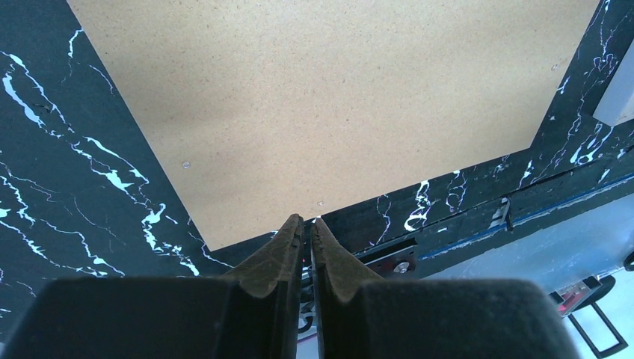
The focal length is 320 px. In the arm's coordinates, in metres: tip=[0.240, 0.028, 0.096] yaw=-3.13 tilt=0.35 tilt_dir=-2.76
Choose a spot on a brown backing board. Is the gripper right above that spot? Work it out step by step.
Brown backing board: pixel (322, 101)
Spot straight below the gripper: (267, 132)
Gap right in the picture: about 0.036 m
Gap up in the picture: about 0.016 m
Picture right, in the arm's axes = (cos(yaw), sin(yaw)) = (cos(-3.13), sin(-3.13)) = (-1.000, -0.012)
Picture up, in the arm's axes = (-sin(yaw), cos(yaw)) = (0.012, -1.000)
Move = gap right * picture right + gap up * picture up = 0.036 * (-1.000, -0.012) + 0.016 * (0.012, -1.000) = (-0.036, -0.016) m
Goal = tip + move = (0.240, 0.028) + (-0.036, -0.016) = (0.204, 0.012) m
Distance to move = sqrt((-0.036)^2 + (-0.016)^2) = 0.039 m
Lined up (within 0.02 m)? 0.039 >= 0.02, so no
